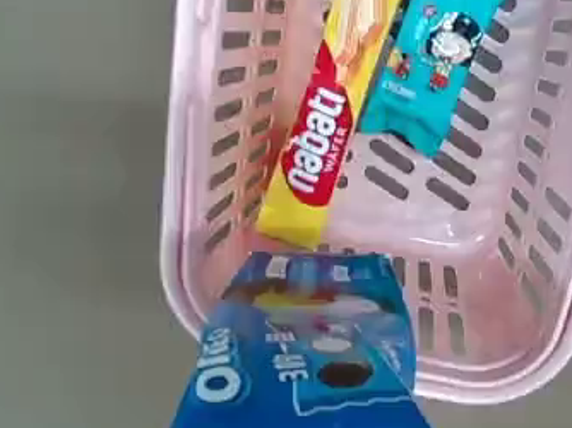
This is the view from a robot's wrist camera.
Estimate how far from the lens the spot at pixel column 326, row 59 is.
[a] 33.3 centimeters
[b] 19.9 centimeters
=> [a] 33.3 centimeters
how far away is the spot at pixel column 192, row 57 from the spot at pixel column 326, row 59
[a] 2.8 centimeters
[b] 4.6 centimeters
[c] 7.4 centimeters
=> [c] 7.4 centimeters
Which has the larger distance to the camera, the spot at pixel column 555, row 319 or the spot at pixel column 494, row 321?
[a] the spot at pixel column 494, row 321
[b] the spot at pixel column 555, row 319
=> [a] the spot at pixel column 494, row 321
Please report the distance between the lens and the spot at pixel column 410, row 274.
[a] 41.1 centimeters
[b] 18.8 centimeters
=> [a] 41.1 centimeters
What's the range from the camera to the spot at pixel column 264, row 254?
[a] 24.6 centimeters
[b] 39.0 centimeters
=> [a] 24.6 centimeters
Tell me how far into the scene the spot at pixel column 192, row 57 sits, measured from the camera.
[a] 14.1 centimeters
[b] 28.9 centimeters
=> [b] 28.9 centimeters
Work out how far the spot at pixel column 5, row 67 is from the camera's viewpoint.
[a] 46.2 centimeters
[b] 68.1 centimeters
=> [a] 46.2 centimeters
